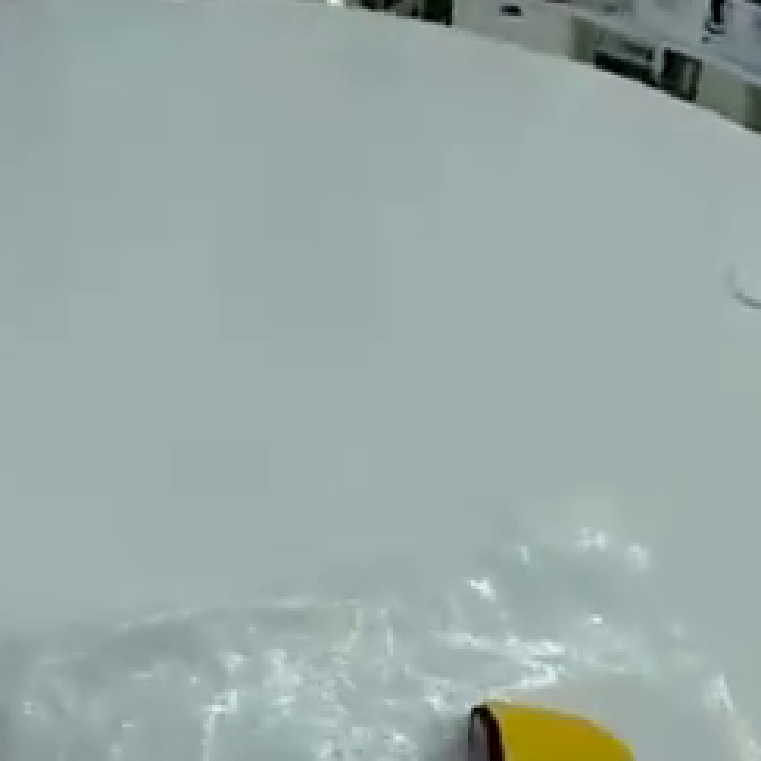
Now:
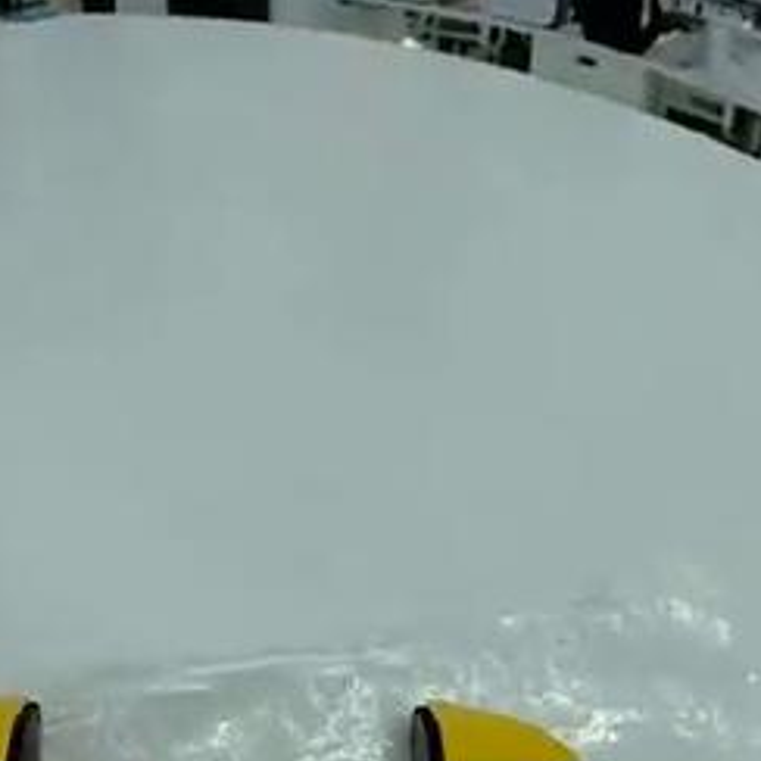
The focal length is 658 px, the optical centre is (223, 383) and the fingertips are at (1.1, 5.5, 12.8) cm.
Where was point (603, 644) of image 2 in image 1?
[515, 577]
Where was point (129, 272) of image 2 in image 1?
[47, 250]
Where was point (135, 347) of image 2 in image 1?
[55, 323]
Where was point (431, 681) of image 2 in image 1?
[335, 626]
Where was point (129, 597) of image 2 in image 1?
[63, 566]
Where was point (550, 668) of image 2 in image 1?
[454, 605]
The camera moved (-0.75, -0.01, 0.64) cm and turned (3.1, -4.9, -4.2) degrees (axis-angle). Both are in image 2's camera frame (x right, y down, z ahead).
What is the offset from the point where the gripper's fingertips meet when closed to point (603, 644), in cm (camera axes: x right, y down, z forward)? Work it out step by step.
Match in image 1: (515, 577)
Lens distortion: too large to triangulate
Depth by eye ≈ 13.7 cm
Right of the camera ≈ 9.6 cm
Down from the camera ≈ 6.6 cm
From the fingertips = (right, down, depth) − fingertips = (9.6, 6.6, 13.7) − (1.1, 5.5, 12.8) = (8.5, 1.1, 0.9) cm
If I closed now, would that point be between the fingertips? no
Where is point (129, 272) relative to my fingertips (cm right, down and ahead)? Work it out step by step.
Match in image 1: (47, 250)
Lens distortion: too large to triangulate
Depth by eye ≈ 28.4 cm
Right of the camera = (x − centre x) × depth ÷ focal length = (129 − 223) × 28.4 ÷ 658 = -4.1 cm
Down from the camera = (y − centre y) × depth ÷ focal length = (272 − 383) × 28.4 ÷ 658 = -4.8 cm
From the fingertips = (right, down, depth) − fingertips = (-4.1, -4.8, 28.4) − (1.1, 5.5, 12.8) = (-5.2, -10.3, 15.6) cm
If I closed now, would that point be between the fingertips? no
